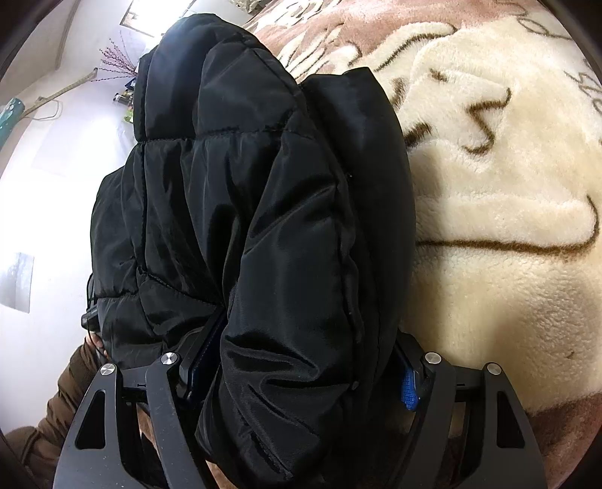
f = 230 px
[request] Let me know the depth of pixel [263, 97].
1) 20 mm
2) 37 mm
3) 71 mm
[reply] 3
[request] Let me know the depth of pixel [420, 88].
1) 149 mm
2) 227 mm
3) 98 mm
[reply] 3
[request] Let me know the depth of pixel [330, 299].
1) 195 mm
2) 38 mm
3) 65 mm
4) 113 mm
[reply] 3
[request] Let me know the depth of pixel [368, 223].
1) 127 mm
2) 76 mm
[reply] 2
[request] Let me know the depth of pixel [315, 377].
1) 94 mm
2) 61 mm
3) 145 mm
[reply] 2
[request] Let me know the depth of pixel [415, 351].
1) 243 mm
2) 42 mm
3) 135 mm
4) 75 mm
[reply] 4
